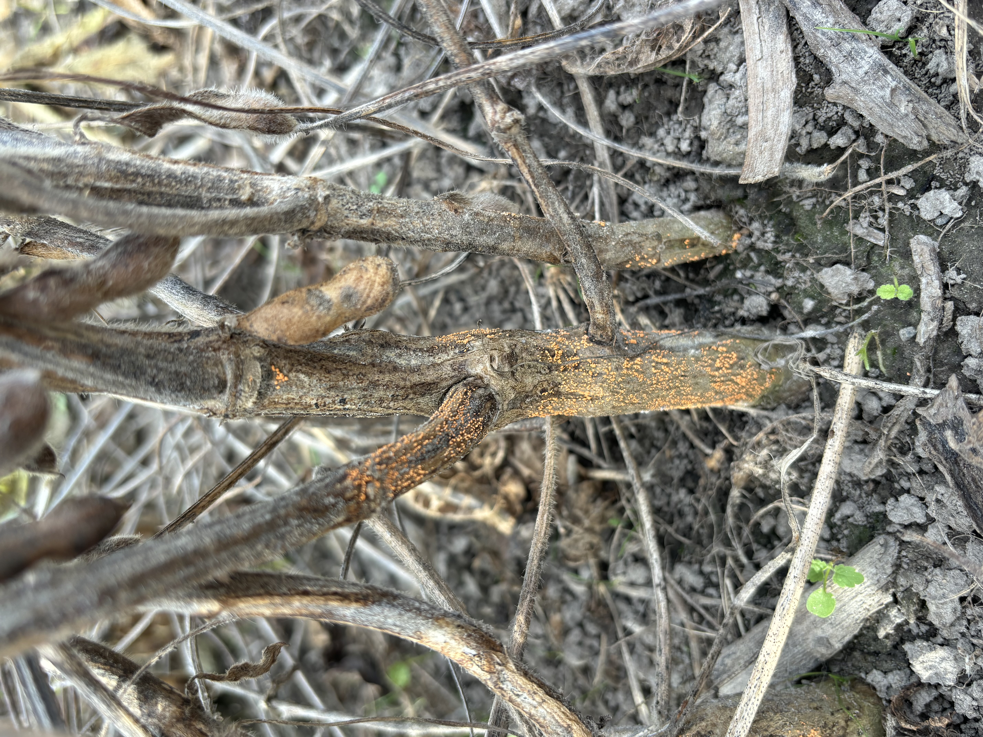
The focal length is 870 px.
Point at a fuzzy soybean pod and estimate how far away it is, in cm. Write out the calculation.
Position in the image: (324, 303)
Endpoints: (240, 328), (397, 275)
Apparent span = √((397 - 240)² + (328 - 275)²) = 166 px
Physical span ≈ 3.3 cm
Distance = focal length · physical span / apparent span = 870 · 3.3 / 166 = 17.3 cm
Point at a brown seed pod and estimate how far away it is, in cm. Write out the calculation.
Position in the image: (214, 115)
Endpoints: (112, 119), (291, 115)
Apparent span = √((291 - 112)² + (119 - 115)²) = 179 px
Physical span ≈ 4.0 cm
Distance = focal length · physical span / apparent span = 870 · 4.0 / 179 = 19.4 cm
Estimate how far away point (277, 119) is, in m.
0.19
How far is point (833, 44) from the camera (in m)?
0.22
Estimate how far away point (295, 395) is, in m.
0.19
